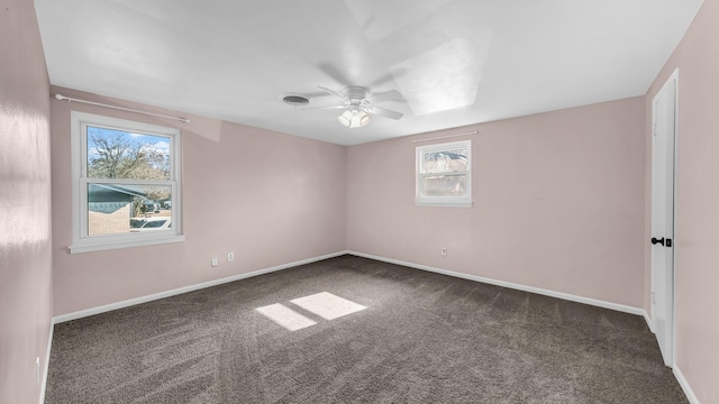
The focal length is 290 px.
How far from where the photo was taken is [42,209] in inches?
75.6

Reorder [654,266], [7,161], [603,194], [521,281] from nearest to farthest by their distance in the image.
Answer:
1. [7,161]
2. [654,266]
3. [603,194]
4. [521,281]

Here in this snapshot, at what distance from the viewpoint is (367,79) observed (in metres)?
2.58

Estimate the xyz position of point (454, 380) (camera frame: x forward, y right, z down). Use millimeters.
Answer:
(1973, 649, 1224)

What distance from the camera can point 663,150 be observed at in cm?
228

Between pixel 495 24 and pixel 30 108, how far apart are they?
271cm

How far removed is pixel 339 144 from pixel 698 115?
15.6ft

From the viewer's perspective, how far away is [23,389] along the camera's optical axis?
4.11ft

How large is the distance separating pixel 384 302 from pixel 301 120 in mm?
2646

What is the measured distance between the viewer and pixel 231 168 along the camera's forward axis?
13.5 feet

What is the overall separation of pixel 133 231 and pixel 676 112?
5.12m

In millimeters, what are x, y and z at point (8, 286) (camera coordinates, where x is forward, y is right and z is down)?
(1077, -1310, 316)

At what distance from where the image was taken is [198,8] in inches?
64.9

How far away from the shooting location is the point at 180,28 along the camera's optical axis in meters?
1.85

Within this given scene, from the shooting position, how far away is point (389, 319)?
2949 mm

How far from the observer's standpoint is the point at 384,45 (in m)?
2.01

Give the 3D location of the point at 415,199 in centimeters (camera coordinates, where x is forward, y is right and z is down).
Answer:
(490, 94, -5)

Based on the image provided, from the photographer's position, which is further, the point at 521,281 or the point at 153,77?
the point at 521,281

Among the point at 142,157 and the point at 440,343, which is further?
the point at 142,157

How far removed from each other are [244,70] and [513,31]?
6.76 feet

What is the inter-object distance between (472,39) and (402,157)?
10.2 feet

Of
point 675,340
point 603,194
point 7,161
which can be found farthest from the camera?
point 603,194
